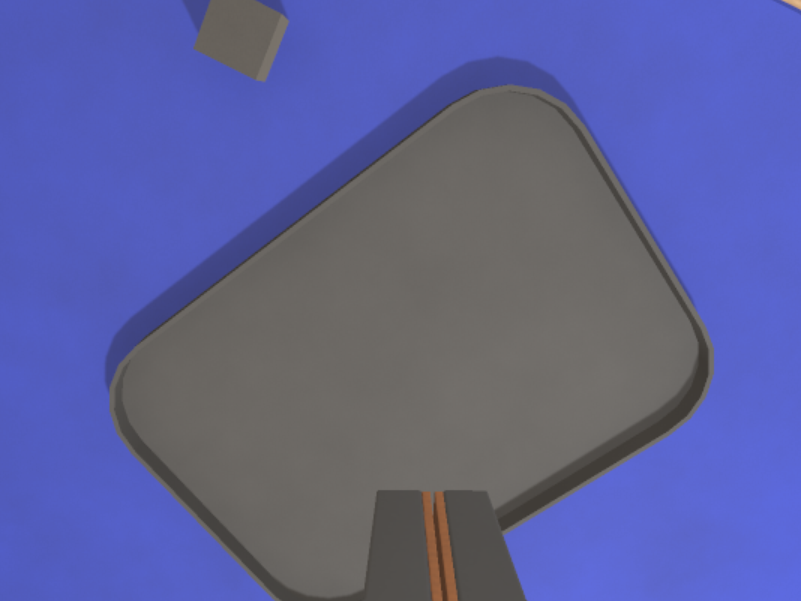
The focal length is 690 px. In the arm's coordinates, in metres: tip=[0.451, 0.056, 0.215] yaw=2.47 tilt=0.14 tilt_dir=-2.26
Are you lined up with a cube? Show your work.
Cube: pixel (242, 35)
Going straight down, the gripper lands at: (395, 271)
Error right in the picture ≈ -0.052 m
Error up in the picture ≈ 0.084 m
Picture right, in the arm's axes = (cos(yaw), sin(yaw)) = (cos(2.47), sin(2.47)) = (-0.783, 0.622)
Picture up, in the arm's axes = (-sin(yaw), cos(yaw)) = (-0.622, -0.783)
Move = error right * picture right + error up * picture up = -0.052 * (-0.783, 0.622) + 0.084 * (-0.622, -0.783) = (-0.012, -0.098) m
New position = tip + move = (0.451, 0.056) + (-0.012, -0.098) = (0.439, -0.042) m
Distance to move = sqrt((-0.012)^2 + (-0.098)^2) = 0.099 m
Lined up (within 0.02 m)? 0.099 >= 0.02, so no
